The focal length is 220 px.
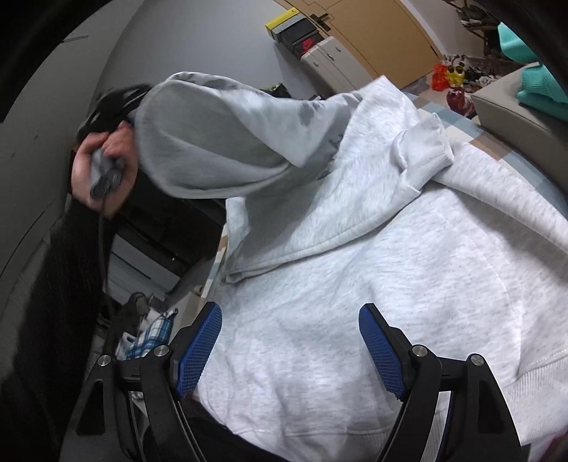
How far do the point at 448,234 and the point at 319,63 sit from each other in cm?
138.8

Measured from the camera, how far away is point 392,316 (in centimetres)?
14.1

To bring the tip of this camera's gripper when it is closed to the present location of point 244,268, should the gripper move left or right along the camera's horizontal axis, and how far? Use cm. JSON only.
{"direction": "left", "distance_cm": 7.2}

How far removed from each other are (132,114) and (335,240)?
0.984ft

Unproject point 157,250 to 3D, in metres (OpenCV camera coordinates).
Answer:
(-1.653, 0.080, 2.415)

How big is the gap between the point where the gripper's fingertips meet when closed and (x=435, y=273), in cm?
11.2

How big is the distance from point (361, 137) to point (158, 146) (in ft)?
1.019

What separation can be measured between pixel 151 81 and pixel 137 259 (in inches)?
89.46

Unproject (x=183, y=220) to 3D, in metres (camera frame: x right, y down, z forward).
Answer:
(-1.024, -0.239, 1.973)

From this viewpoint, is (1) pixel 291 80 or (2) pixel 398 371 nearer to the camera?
(2) pixel 398 371

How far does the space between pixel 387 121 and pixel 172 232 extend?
2.309m

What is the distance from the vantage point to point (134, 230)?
2.198 metres

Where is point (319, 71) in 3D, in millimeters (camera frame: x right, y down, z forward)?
(197, -1063, 1025)

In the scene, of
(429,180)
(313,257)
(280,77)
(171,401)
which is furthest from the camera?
(280,77)

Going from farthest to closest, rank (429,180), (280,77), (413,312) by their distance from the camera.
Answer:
(280,77) > (429,180) > (413,312)

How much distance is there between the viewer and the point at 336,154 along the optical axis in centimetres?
34.4

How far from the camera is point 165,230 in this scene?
212.5 centimetres

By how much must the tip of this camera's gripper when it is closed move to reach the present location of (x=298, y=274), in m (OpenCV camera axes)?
(0.013, 0.002, 0.148)

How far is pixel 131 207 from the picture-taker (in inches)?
75.04

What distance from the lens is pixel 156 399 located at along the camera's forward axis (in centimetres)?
4.6

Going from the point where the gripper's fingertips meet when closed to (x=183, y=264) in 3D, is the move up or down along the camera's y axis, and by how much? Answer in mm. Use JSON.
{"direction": "down", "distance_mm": 225}

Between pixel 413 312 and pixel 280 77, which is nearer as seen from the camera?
pixel 413 312

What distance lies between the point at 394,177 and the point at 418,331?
0.187 m

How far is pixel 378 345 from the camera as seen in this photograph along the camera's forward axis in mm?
85

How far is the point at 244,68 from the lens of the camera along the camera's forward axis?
137.9 cm

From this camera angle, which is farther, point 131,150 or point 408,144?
point 408,144

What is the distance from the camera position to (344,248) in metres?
0.251
